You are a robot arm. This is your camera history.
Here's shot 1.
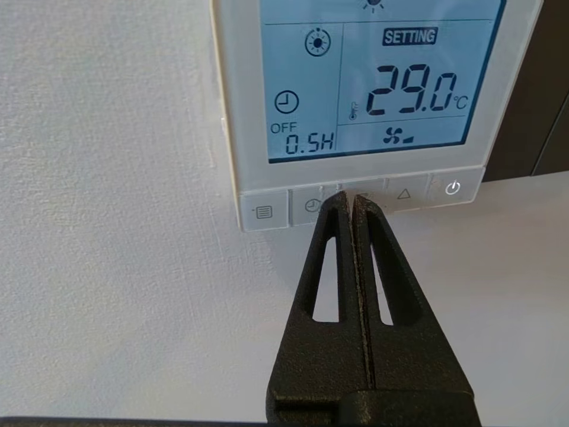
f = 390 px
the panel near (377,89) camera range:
10.8 centimeters
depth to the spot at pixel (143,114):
11.9 centimeters
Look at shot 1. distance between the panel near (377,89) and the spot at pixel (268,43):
3.4 centimeters
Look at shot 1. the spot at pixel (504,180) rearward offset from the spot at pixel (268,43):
5.3 centimeters
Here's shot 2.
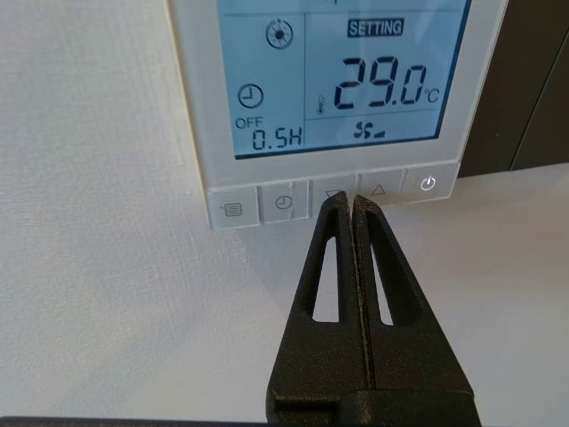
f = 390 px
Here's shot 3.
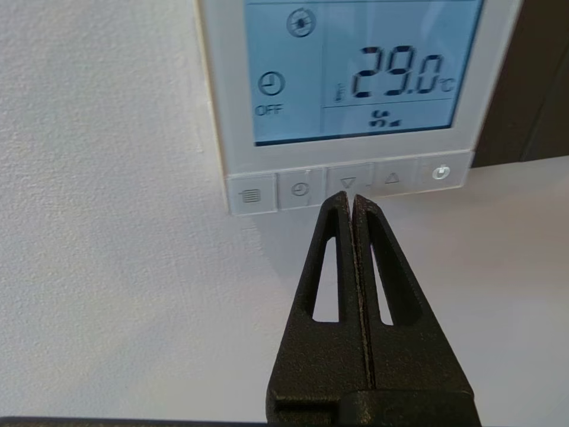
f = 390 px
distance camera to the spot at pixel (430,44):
11.0 centimeters
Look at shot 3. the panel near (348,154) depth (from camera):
12.4 centimeters
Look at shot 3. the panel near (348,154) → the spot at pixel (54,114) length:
8.8 centimeters
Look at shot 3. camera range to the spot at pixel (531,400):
33.2 centimeters
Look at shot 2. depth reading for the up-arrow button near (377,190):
13.0 centimeters
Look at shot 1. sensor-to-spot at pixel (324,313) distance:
19.1 centimeters
